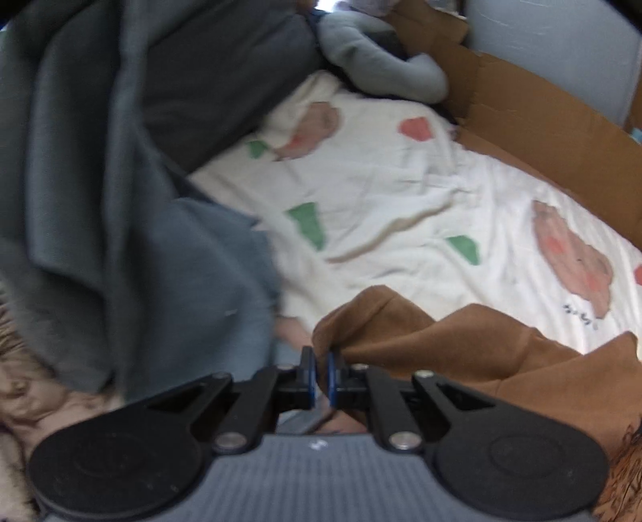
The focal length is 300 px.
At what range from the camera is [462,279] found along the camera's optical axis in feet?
1.03

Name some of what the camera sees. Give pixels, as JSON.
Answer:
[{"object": "sweatshirt", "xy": [441, 341]}]

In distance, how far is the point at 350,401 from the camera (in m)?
0.10

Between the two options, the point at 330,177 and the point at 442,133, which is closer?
the point at 330,177

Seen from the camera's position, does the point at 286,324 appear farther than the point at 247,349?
Yes

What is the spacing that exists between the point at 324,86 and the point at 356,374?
1.751 feet

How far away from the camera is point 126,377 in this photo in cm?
19.3

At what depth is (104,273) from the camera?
159 millimetres

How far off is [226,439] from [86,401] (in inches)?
10.03

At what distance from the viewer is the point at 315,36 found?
0.44 metres

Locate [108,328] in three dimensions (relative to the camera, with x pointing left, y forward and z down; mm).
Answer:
(152, 172, 34)

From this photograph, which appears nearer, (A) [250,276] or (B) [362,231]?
(A) [250,276]

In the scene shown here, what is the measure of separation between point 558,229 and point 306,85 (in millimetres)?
507

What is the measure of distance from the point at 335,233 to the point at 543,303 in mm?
280

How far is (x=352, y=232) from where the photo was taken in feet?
1.13

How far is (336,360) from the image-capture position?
0.409 ft

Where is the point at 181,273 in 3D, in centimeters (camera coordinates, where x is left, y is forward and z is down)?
(10.6, 21.0, -0.6)

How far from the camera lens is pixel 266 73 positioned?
39.5cm
